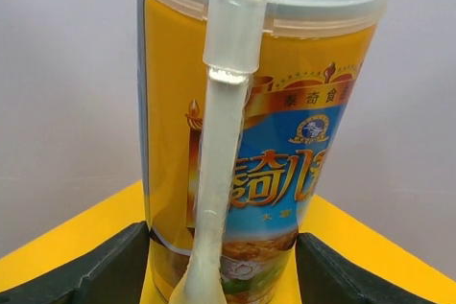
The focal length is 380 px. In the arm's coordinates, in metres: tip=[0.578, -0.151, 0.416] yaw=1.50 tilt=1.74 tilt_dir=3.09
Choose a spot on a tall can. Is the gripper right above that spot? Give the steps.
Tall can: at (325, 0)
Going straight down, the gripper lands at: (211, 302)
Offset right in the picture ~ 0.013 m
Offset up in the picture ~ -0.017 m (measured in the arm's xy plane; from this camera angle, the point appears above the landing spot)
Picture right, in the arm's axes = (cos(yaw), sin(yaw)) = (cos(1.50), sin(1.50)) = (0.071, 0.997)
Picture up, in the arm's axes = (-sin(yaw), cos(yaw)) = (-0.997, 0.071)
Move = offset right * picture right + offset up * picture up = 0.013 * (0.071, 0.997) + (-0.017) * (-0.997, 0.071) = (0.018, 0.012) m
New position = tip + move = (0.578, -0.151) + (0.018, 0.012) = (0.596, -0.139) m
Distance to move = sqrt(0.018**2 + 0.012**2) = 0.022 m
Lined up (within 0.02 m)? 0.022 >= 0.02, so no
